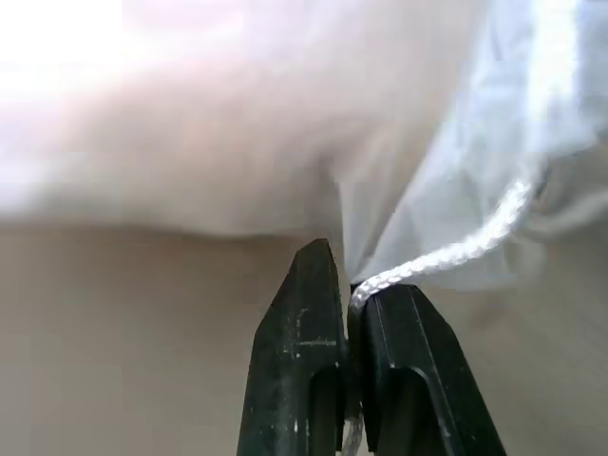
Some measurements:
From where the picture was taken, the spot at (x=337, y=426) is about 6.4 cm away.
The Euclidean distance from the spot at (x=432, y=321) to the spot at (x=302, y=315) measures 2.3 cm.
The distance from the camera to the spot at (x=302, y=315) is 6.5 cm.
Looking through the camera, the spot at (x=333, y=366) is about 5.8 cm away.
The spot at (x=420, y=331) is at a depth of 6.5 cm.
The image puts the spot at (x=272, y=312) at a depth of 6.9 cm.
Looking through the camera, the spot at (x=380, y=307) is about 6.9 cm away.
